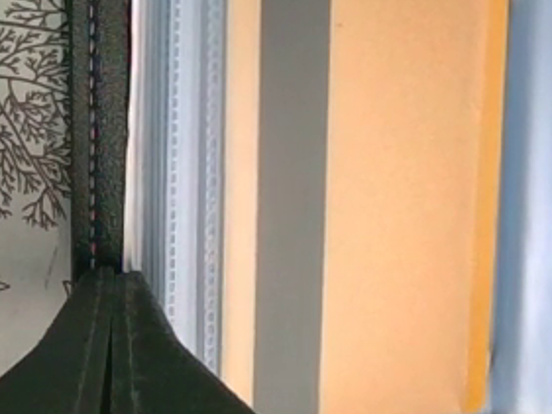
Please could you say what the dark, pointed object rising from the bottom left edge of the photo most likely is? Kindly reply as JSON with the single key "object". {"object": "gripper finger"}
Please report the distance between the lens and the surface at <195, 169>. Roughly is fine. 140 mm.
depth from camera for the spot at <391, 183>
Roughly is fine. 151 mm.
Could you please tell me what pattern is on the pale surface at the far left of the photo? Dark branching, tree-like line drawings
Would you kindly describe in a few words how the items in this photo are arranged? Packed side by side, edges running vertically
